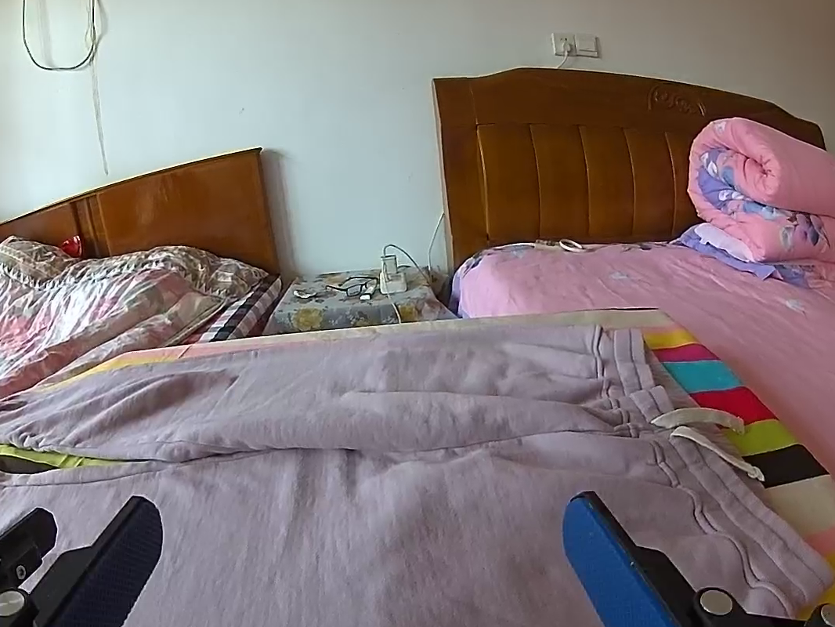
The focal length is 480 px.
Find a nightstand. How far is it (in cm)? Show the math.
Position in the image: (341, 298)
Edges: (277, 306), (433, 292)
Apparent size = √((433 − 277)² + (306 − 292)²) = 157 px
Real size ≈ 48.4 cm
Depth = focal length × real size ÷ apparent size = 480 × 48.4 ÷ 157 = 148.0 cm
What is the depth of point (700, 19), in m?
1.206
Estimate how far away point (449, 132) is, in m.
1.436
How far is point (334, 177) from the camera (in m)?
1.620
